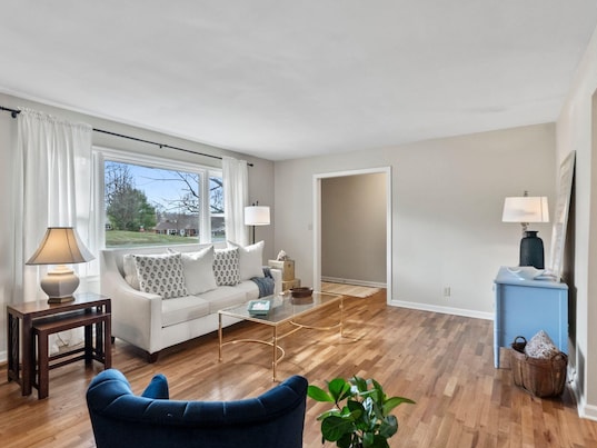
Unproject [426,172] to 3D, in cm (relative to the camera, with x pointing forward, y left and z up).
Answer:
(484, -172, 70)

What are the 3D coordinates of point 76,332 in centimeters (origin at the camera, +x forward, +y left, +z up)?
(319, 212, -104)

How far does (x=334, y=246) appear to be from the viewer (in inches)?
278

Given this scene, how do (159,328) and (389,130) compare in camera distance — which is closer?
(159,328)

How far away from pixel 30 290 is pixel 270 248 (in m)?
3.73

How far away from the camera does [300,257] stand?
6.02 m

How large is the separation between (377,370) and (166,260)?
2226 millimetres

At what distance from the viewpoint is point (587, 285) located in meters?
2.26

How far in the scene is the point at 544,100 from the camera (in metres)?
3.33

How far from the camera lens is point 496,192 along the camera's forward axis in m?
4.38

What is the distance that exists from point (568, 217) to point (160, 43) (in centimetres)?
331

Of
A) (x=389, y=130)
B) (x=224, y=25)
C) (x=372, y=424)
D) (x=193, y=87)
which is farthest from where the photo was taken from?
(x=389, y=130)

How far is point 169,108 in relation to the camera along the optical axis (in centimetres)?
328

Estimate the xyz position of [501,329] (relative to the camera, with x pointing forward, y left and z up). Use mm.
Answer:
(2994, -1664, -867)

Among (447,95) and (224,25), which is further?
(447,95)

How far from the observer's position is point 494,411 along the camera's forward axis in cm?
233

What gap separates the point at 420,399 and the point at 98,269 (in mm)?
3152

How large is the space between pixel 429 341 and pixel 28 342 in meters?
3.50

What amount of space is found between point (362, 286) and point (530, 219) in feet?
11.4

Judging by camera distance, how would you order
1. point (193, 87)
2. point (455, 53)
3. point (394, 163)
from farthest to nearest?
point (394, 163) > point (193, 87) > point (455, 53)

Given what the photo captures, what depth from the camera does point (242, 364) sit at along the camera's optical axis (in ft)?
9.80

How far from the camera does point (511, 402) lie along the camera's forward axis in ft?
8.06

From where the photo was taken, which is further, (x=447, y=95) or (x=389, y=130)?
(x=389, y=130)
